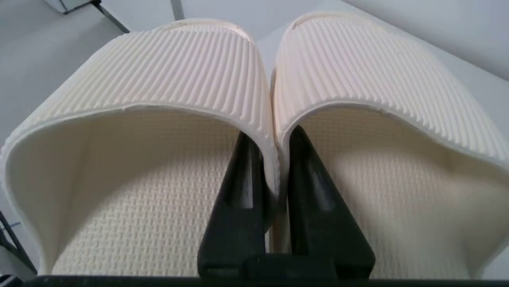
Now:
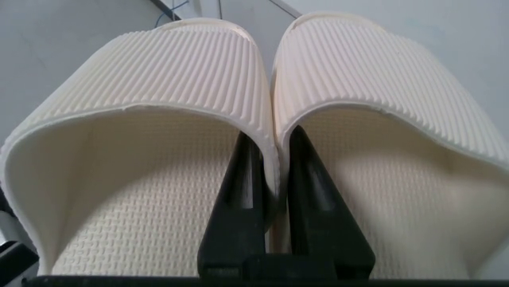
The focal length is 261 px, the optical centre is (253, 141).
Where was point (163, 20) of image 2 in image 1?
hidden
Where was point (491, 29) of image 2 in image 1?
out of view
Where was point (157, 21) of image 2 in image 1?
hidden
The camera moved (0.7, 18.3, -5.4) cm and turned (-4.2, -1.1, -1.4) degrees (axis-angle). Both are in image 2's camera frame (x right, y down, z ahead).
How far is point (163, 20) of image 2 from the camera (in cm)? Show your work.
In image 1: hidden, so can't triangulate
Depth ≈ 149.8 cm
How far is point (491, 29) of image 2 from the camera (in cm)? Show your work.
In image 1: out of view, so can't triangulate
Depth ≈ 33.8 cm
